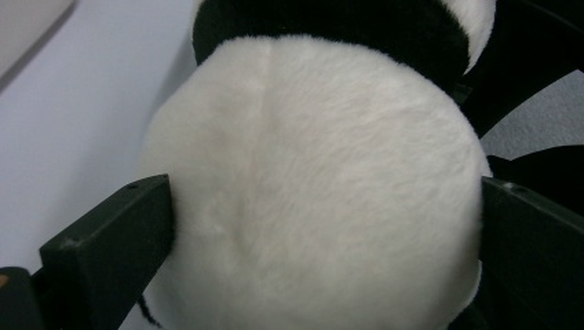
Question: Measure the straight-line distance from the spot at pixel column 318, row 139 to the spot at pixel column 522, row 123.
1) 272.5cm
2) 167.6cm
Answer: 2

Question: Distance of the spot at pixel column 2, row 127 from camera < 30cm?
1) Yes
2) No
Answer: 1

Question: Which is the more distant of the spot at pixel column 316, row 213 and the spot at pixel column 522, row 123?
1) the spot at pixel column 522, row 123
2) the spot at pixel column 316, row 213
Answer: 1

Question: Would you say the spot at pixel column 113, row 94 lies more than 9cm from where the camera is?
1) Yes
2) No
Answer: 1

